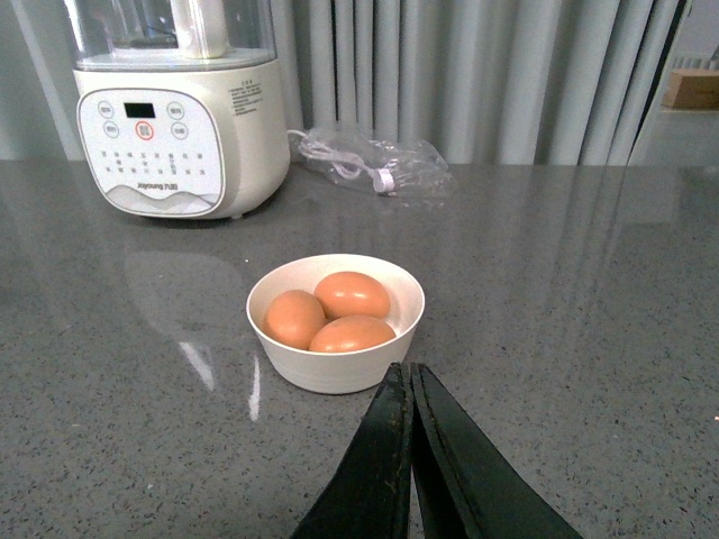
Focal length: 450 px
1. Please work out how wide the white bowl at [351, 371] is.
11.1 cm.
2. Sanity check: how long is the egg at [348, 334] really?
5.1 cm.
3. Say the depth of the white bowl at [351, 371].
26.9 cm.
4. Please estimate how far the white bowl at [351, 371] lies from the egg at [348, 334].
2.3 cm.
